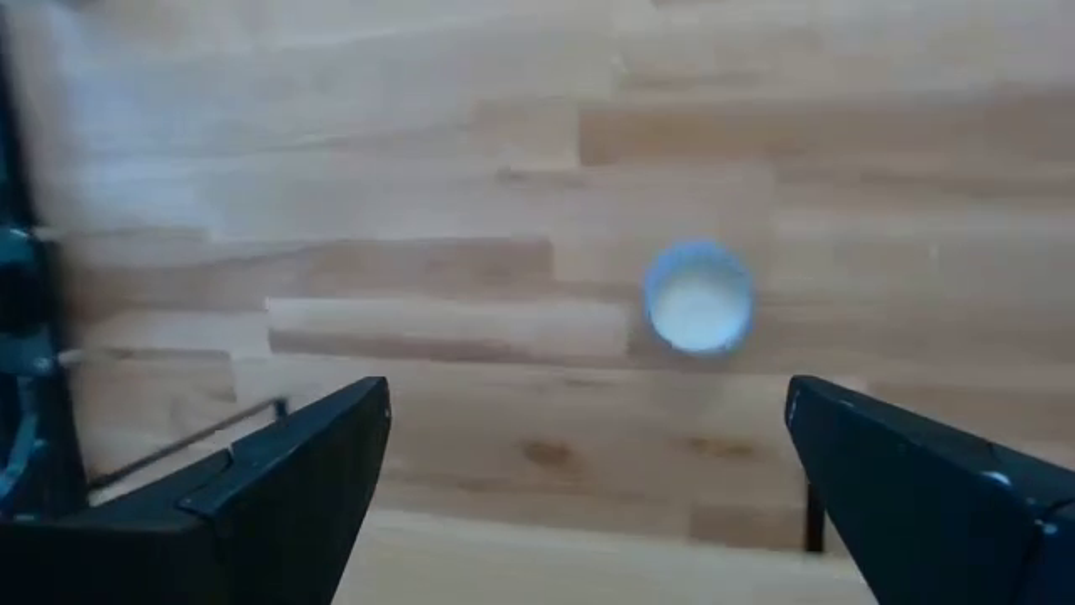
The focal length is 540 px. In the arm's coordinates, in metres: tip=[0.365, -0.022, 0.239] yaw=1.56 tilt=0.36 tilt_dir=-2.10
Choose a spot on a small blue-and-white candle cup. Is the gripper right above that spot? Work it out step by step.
Small blue-and-white candle cup: pixel (696, 288)
Spot straight below the gripper: (682, 268)
Error right in the picture: about 0.008 m
Error up in the picture: about -0.012 m
Picture right, in the arm's axes = (cos(yaw), sin(yaw)) = (cos(1.56), sin(1.56)) = (0.011, 1.000)
Picture up, in the arm's axes = (-sin(yaw), cos(yaw)) = (-1.000, 0.011)
Move = error right * picture right + error up * picture up = 0.008 * (0.011, 1.000) + (-0.012) * (-1.000, 0.011) = (0.012, 0.008) m
New position = tip + move = (0.365, -0.022) + (0.012, 0.008) = (0.377, -0.014) m
Length of the move = sqrt(0.012^2 + 0.008^2) = 0.014 m
Lined up (within 0.02 m)? 0.014 < 0.02, so yes
